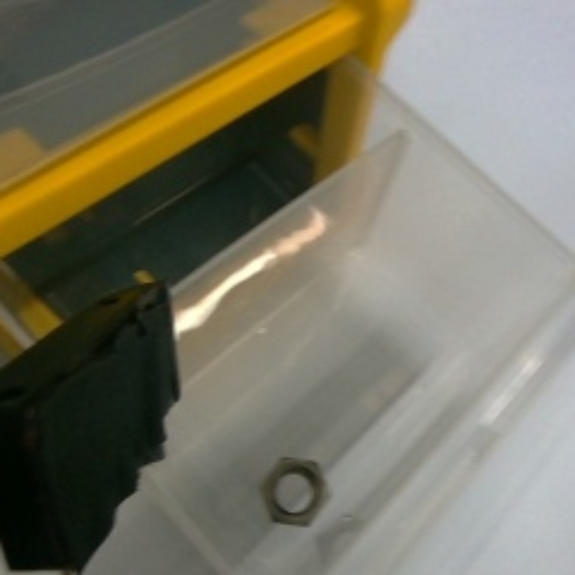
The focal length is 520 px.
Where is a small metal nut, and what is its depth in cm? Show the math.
Location: (305, 468)
Edges: (261, 487), (326, 495)
Apparent size = √((326 − 261)² + (495 − 487)²) = 65 px
True size ≈ 2.1 cm
Depth = focal length × true size / apparent size = 520 × 2.1 / 65 = 16.8 cm
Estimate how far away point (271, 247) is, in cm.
15.6
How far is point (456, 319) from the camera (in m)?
0.20
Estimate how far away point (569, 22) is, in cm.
36.0
